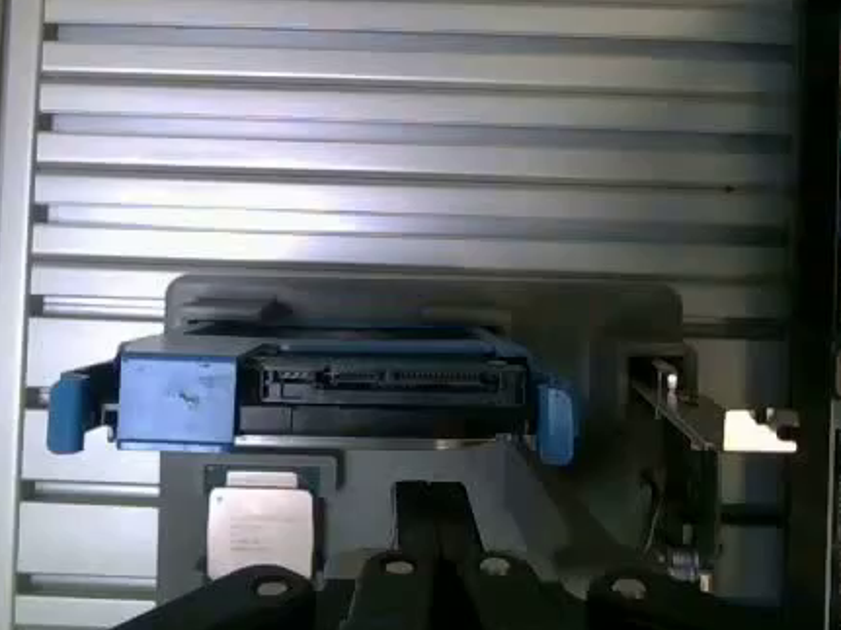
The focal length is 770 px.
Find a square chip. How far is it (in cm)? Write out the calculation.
Pixel: (262, 529)
Endpoints: (207, 533), (315, 533)
Size in the image = 315 - 207 = 108 px
Actual size ≈ 4.3 cm
Distance = focal length * actual size / size in the image = 770 * 4.3 / 108 = 30.7 cm
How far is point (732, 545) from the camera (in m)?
0.320
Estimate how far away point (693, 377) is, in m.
0.276
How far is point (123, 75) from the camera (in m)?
0.335
